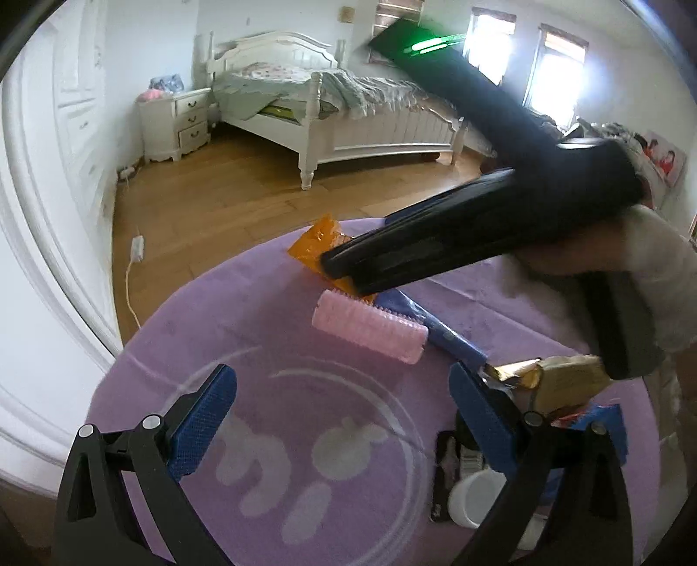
1. Depth reading at the nightstand @ 177,122 (millimeters)? No need to be exact. Leave out the unit.
1603
2. Depth reading at the blue wrapper @ 436,327 (millimeters)? No need to be exact. Leave out the unit.
188
3. Depth reading at pixel 502,453 (millimeters)? No need to be exact. Leave out the unit.
60
4. Depth reading at the gold wrapper @ 514,372 (millimeters)? No need to be exact. Leave out the unit.
156
5. Depth reading at the white bed @ 340,109 (millimeters)? No need to be exact. Leave out the unit.
1243
6. Depth reading at the pink ridged roller @ 370,327 (millimeters)? No need to be exact. Leave out the unit.
169
7. please estimate depth for pixel 311,520
Give it in millimeters. No need to be exact. Leave out the unit.
101
8. Find the real distance, not the image one, between pixel 558,236 and the white bed @ 340,109. Give it in millimeters. No need to be exact. Leave out the unit.
1543
